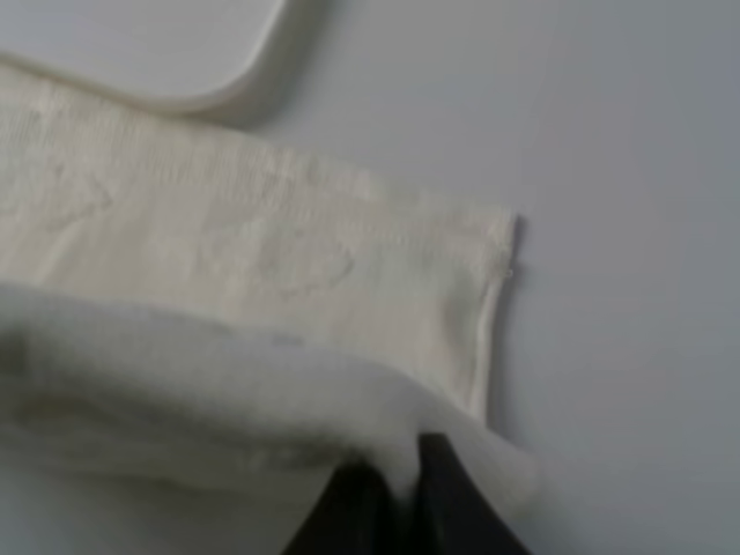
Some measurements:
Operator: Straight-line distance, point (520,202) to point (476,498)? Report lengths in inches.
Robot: Around 7.9 inches
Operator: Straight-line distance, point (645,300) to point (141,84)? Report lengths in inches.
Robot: Around 8.4 inches
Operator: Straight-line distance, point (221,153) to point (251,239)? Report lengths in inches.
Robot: Around 1.5 inches
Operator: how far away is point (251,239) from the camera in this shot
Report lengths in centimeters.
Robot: Around 25.6 centimeters
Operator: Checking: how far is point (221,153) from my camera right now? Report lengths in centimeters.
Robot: Around 26.9 centimeters
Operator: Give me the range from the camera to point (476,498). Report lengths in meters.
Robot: Around 0.094 meters
